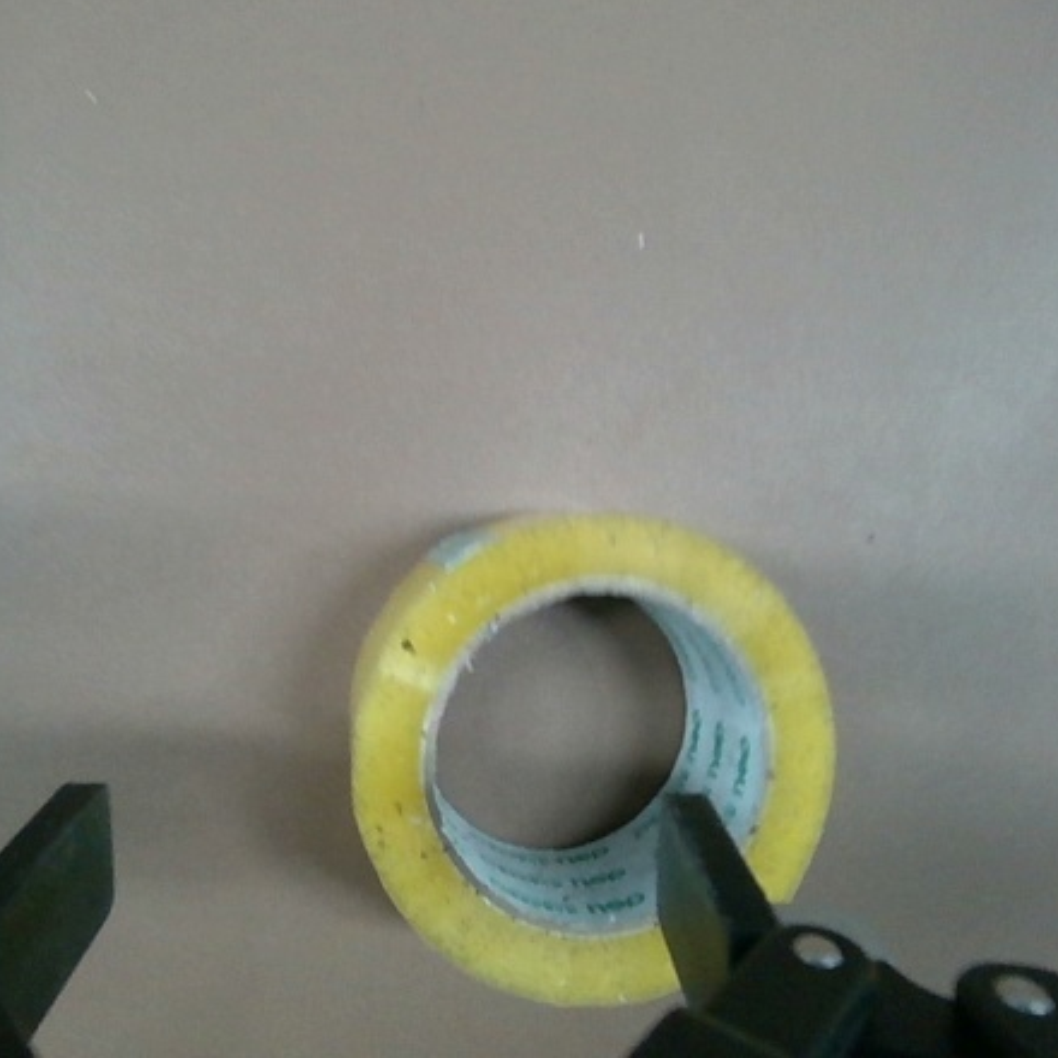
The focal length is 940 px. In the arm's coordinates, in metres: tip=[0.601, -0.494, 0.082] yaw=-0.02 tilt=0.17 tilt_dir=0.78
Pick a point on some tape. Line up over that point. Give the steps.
Tape: at (462, 912)
Going straight down, the gripper lands at: (377, 785)
Gap right in the image ~ 0.019 m
Gap up in the image ~ -0.029 m
Image right, in the arm's axes = (cos(yaw), sin(yaw)) = (cos(-0.02), sin(-0.02)) = (1.000, -0.020)
Image up, in the arm's axes = (-sin(yaw), cos(yaw)) = (0.020, 1.000)
Move = gap right * image right + gap up * image up = 0.019 * (1.000, -0.020) + (-0.029) * (0.020, 1.000) = (0.018, -0.029) m
New position = tip + move = (0.601, -0.494) + (0.018, -0.029) = (0.619, -0.523) m
Length of the move = sqrt(0.018**2 + (-0.029)**2) = 0.034 m
Already lined up (within 0.02 m)? 0.034 >= 0.02, so no
